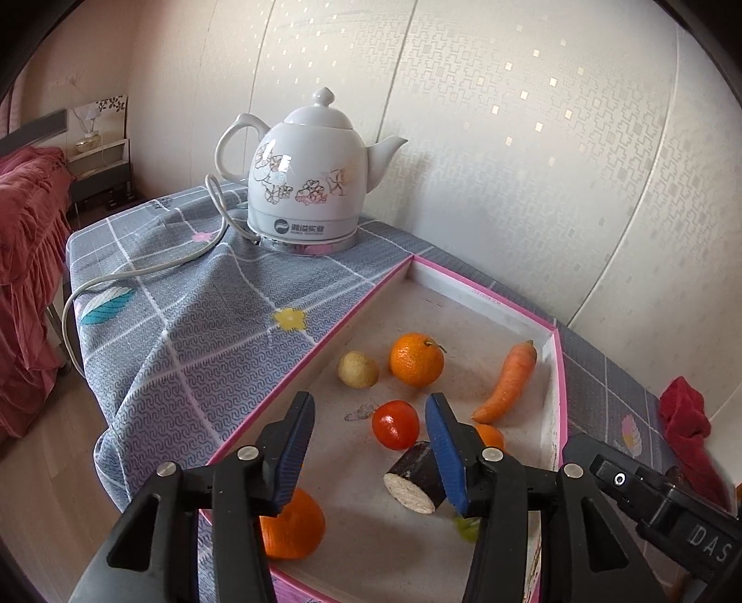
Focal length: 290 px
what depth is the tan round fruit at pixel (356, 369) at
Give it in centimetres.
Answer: 18.3
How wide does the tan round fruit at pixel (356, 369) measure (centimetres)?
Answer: 2.9
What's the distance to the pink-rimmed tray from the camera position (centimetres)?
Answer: 11.6
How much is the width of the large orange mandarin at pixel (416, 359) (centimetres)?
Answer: 4.0
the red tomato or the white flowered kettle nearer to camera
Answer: red tomato
